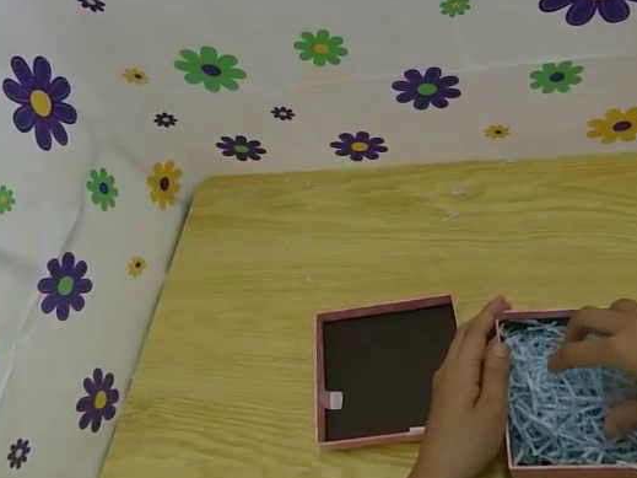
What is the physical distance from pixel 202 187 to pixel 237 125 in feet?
0.50

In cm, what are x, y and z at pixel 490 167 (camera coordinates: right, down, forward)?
(21.0, -9.7, 71.7)

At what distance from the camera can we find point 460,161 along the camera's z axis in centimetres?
73.0

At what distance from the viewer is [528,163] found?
27.66 inches

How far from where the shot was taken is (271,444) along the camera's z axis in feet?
2.07

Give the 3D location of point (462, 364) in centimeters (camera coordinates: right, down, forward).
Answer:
(11.9, 11.4, 48.9)

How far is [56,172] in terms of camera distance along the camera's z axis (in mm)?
624

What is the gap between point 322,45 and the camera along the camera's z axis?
588mm

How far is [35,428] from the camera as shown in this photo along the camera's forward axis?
59.7cm

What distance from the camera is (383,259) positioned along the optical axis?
703 millimetres

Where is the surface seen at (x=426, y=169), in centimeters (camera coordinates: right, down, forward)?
(13.6, -9.6, 74.3)

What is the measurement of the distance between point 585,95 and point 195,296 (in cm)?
51.2

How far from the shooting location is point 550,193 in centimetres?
68.0

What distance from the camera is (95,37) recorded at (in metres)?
0.62
